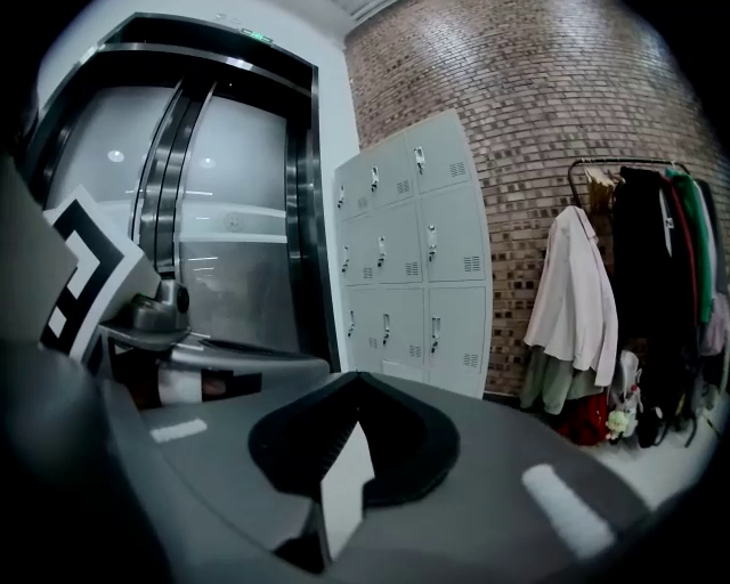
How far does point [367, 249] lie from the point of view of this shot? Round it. 101 cm
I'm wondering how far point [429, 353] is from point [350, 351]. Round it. 59 cm
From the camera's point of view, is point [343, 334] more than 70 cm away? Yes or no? yes
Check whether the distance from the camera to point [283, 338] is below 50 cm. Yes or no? no
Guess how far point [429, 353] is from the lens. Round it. 83 cm
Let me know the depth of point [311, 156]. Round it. 101 cm
